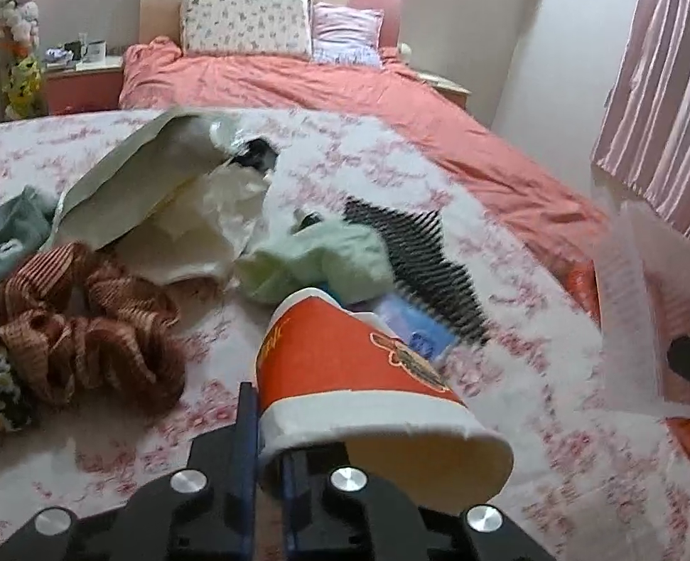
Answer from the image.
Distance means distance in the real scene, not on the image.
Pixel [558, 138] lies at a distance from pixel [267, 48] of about 79.2 in.
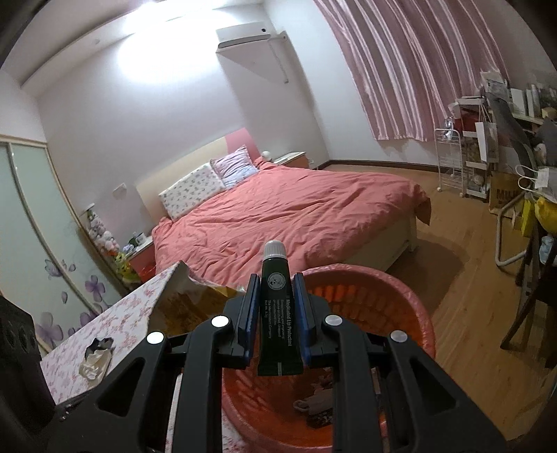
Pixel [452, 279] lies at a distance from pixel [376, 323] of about 36.7 in.
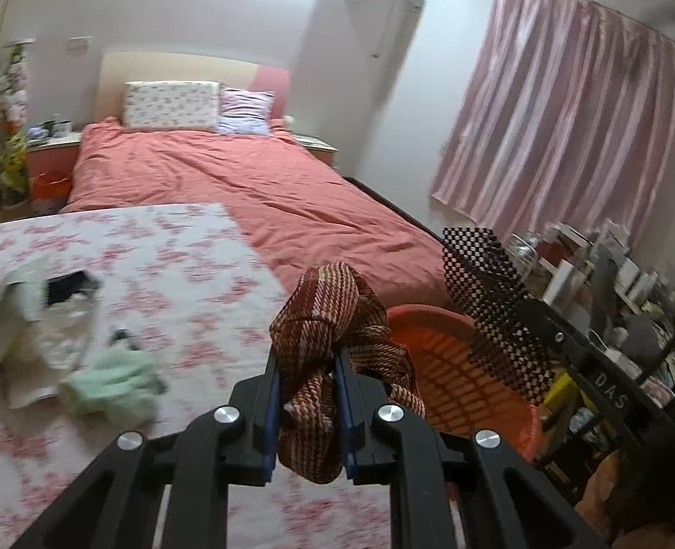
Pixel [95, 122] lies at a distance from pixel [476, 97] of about 113.5 in.
